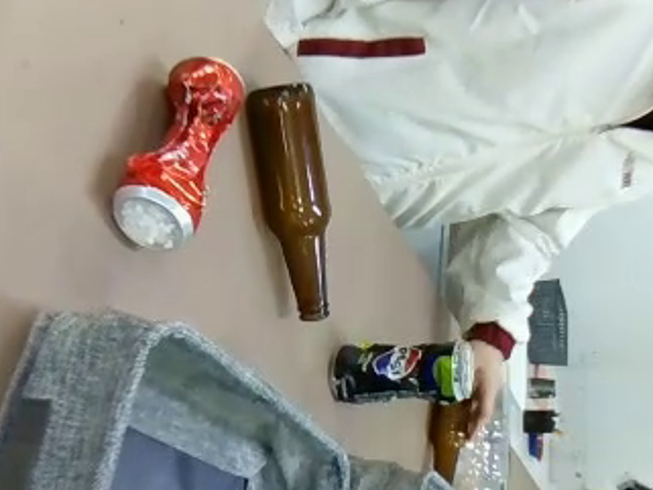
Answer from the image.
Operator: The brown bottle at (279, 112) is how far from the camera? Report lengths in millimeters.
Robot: That's 557 mm.
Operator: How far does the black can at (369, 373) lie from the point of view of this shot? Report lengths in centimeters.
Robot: That's 69.5 cm.
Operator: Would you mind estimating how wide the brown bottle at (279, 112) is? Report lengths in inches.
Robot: Maybe 2.1 in.
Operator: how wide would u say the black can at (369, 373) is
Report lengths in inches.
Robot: Around 1.9 in, I'd say.
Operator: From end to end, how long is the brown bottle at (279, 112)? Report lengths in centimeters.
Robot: Estimated 19.2 cm.
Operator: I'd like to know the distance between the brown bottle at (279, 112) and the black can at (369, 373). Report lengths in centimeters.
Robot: They're about 26.3 cm apart.
